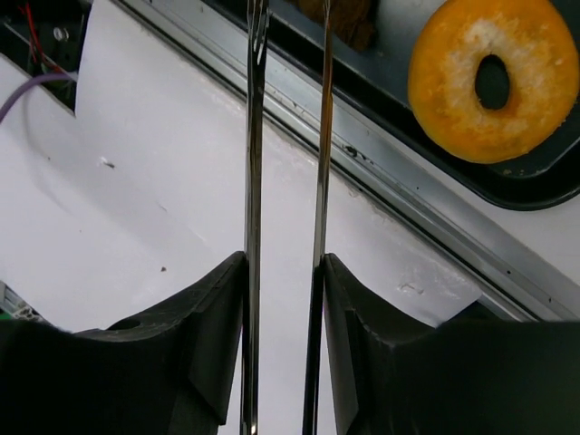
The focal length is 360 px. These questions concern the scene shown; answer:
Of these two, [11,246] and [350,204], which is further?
[11,246]

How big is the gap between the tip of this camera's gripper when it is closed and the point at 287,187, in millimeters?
160

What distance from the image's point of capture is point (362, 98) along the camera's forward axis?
0.801 ft

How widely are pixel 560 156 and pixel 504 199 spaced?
0.04m

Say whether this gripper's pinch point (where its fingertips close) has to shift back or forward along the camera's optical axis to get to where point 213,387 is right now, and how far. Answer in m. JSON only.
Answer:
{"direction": "back", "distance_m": 0.059}

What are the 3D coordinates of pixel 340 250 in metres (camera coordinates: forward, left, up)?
(0.307, -0.036, -0.031)

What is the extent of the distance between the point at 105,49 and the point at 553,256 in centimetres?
40.4

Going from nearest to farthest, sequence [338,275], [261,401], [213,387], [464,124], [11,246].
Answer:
1. [213,387]
2. [338,275]
3. [464,124]
4. [261,401]
5. [11,246]

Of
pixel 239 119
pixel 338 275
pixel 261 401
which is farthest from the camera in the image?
pixel 261 401

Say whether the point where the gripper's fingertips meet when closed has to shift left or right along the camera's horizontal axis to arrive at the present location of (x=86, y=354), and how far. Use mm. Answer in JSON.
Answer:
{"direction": "left", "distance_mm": 20}

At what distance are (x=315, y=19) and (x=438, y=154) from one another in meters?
0.13

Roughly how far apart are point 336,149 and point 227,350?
0.683ft

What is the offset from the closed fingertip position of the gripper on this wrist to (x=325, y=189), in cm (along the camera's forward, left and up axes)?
(13.8, -2.8, 3.9)

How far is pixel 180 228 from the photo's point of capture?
37.7 cm

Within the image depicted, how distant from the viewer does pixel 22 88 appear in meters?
0.38

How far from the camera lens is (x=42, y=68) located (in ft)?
1.20

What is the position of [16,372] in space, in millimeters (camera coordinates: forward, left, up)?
(33, 26, -15)

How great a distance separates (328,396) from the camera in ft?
1.26

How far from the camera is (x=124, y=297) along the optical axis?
0.46m

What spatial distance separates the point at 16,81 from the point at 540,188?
0.51m

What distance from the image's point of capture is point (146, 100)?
0.33 m

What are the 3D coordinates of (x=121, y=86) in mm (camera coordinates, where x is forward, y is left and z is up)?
(330, 165, 120)

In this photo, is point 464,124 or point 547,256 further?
point 547,256

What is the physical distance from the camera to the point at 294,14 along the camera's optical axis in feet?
0.83

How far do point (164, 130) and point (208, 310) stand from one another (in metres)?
0.28

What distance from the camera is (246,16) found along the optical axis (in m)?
0.25

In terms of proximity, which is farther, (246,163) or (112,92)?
(112,92)
